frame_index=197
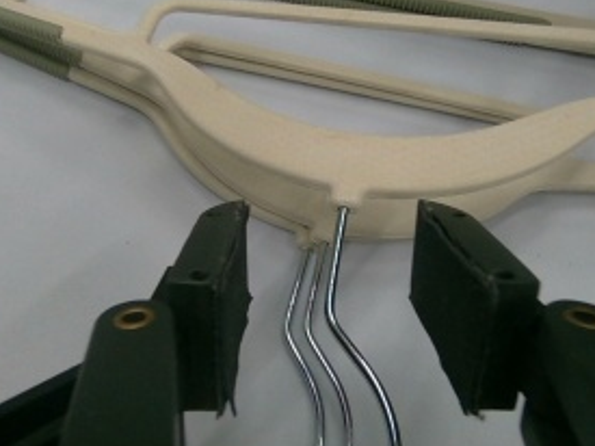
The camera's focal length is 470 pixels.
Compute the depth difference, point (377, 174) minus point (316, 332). -40 millimetres
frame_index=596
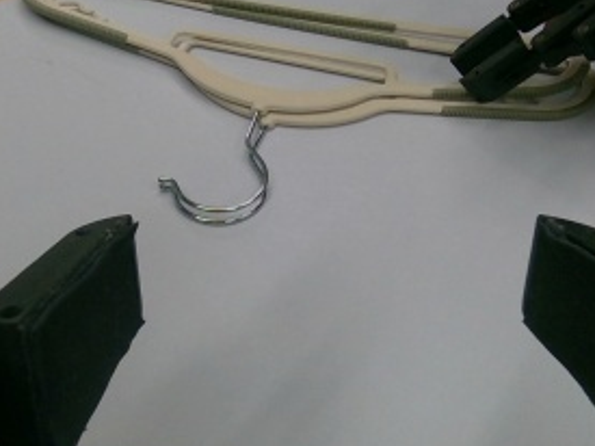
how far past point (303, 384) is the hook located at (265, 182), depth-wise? 60 millimetres
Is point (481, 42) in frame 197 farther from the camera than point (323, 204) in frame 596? nope
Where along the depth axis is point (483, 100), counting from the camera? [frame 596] 293 millimetres
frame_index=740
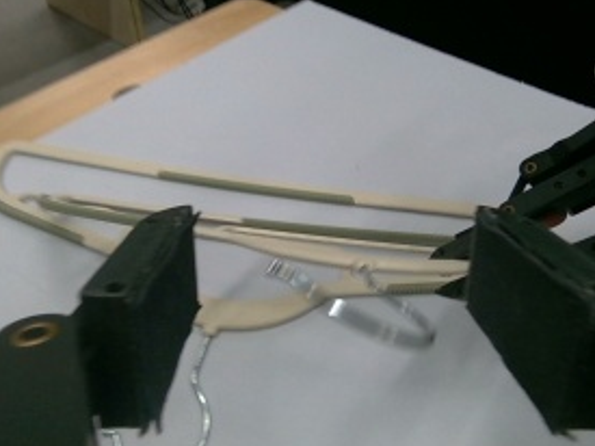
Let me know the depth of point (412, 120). 413 millimetres
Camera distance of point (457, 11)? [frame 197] 206 millimetres
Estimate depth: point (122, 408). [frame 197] 55 millimetres
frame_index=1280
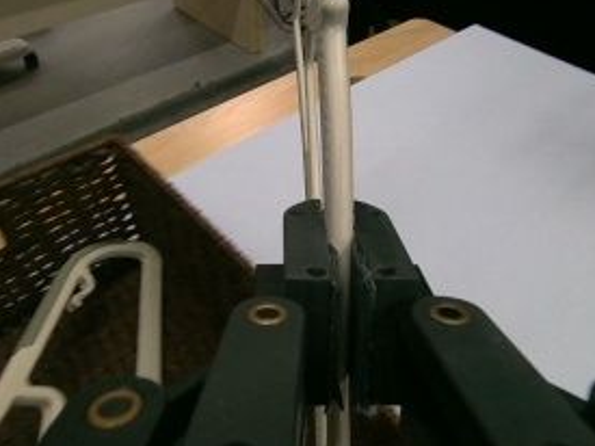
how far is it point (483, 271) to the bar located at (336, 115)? 360 millimetres
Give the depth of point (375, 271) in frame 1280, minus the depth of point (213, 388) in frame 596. -95 millimetres
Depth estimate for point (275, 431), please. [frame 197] 123 millimetres
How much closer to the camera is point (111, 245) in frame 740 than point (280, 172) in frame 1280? 172 millimetres
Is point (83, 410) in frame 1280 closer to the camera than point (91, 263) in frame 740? yep
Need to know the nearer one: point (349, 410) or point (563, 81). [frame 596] point (349, 410)
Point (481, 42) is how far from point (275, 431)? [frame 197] 179 millimetres
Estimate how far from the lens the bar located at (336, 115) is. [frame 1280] 87 millimetres
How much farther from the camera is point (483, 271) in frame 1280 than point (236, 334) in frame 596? 219 millimetres
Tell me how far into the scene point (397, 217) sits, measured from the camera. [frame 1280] 444 millimetres
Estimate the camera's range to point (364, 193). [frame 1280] 465 millimetres
